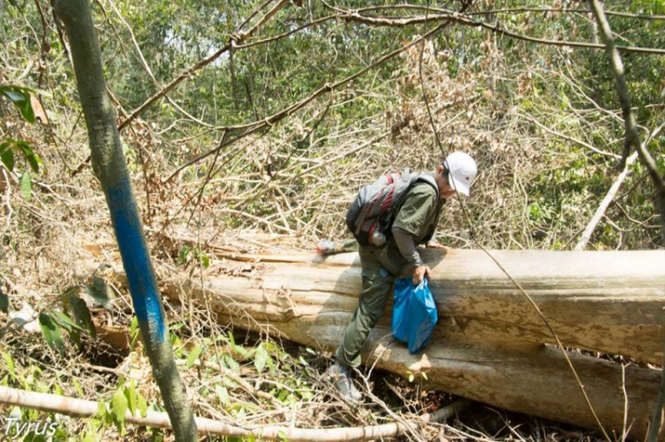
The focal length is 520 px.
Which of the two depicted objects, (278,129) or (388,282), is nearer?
(388,282)

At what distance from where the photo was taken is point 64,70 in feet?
23.4

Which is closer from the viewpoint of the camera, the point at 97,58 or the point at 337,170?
the point at 97,58

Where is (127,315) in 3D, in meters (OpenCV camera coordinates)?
(-1.80, 0.83, 4.55)

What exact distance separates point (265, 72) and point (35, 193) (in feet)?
26.6

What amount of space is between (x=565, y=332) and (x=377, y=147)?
3.78 m

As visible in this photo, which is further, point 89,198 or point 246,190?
point 246,190

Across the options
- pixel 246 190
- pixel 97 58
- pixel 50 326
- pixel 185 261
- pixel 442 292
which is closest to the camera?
pixel 97 58

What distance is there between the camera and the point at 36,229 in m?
4.56

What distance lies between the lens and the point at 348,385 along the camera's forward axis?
4035 mm

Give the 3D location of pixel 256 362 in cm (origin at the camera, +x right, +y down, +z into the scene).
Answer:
(-58, 109, 400)

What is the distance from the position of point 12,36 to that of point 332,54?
5639 mm

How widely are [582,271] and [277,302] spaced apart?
242 centimetres

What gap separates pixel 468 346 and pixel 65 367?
3193 millimetres

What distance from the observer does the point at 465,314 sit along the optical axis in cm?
379

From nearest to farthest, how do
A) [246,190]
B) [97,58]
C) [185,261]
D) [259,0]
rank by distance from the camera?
[97,58], [185,261], [246,190], [259,0]

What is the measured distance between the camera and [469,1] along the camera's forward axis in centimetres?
167

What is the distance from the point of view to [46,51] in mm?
2588

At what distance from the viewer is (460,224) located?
5906mm

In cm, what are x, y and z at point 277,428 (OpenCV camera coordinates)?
(-35, 132, 331)

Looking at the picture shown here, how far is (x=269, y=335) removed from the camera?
469cm

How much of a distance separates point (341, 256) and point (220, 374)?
4.53ft

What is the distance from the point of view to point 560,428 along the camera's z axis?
12.1 ft
